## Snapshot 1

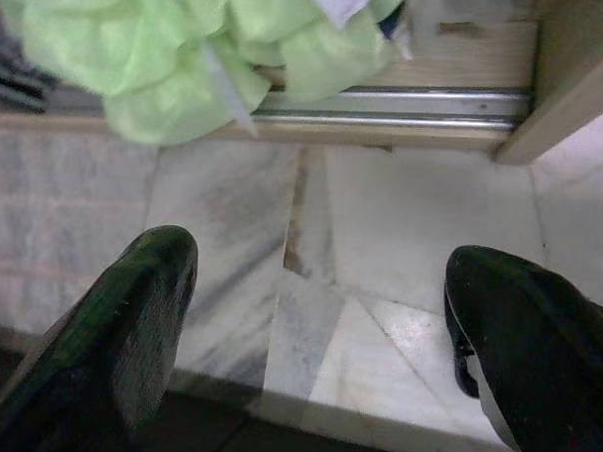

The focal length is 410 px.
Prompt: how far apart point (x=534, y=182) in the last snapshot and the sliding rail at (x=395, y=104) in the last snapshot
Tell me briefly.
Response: Approximately 244 mm.

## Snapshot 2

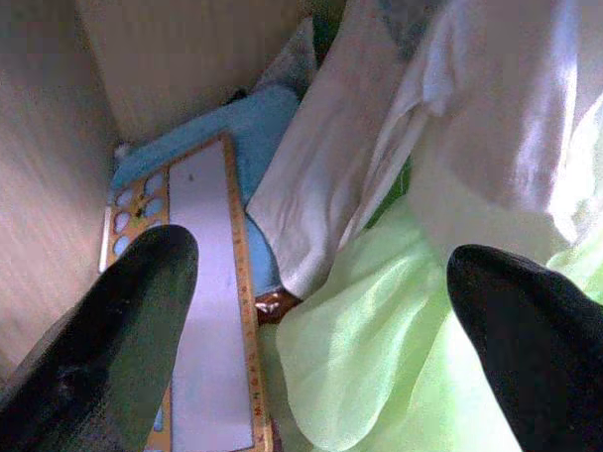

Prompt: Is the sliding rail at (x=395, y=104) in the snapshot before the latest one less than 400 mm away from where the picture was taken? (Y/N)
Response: N

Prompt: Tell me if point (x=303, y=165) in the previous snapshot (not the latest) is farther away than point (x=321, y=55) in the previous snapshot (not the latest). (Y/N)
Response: Y

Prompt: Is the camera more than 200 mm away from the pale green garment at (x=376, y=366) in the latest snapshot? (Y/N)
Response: Y

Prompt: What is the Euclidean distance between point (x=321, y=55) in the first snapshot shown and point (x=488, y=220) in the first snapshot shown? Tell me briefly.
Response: That's roughly 398 mm.

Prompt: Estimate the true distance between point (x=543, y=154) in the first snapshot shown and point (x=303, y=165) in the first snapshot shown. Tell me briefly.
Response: Best guess: 375 mm.

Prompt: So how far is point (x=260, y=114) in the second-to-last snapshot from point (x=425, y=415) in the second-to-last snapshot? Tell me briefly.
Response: The distance is about 517 mm.

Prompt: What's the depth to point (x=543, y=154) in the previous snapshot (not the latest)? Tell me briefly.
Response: That's 604 mm.

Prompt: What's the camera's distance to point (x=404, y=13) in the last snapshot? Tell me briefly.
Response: Point (x=404, y=13) in the last snapshot sits about 318 mm away.

